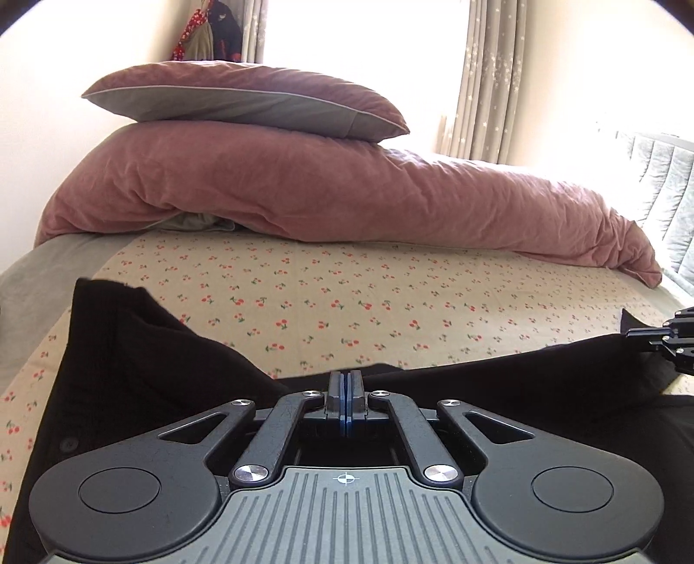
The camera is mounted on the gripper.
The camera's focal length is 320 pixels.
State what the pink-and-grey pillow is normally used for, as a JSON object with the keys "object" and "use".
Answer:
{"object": "pink-and-grey pillow", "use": "supporting the head while resting or sleeping"}
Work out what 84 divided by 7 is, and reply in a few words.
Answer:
It is 12.
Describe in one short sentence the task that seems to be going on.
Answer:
A black garment seems to be being folded or spread out on a bed.
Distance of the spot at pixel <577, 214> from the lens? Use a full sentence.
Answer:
The spot at pixel <577, 214> has a depth from the camera of 67.3 cm.
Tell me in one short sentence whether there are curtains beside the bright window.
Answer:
Yes, there are curtains beside the window.
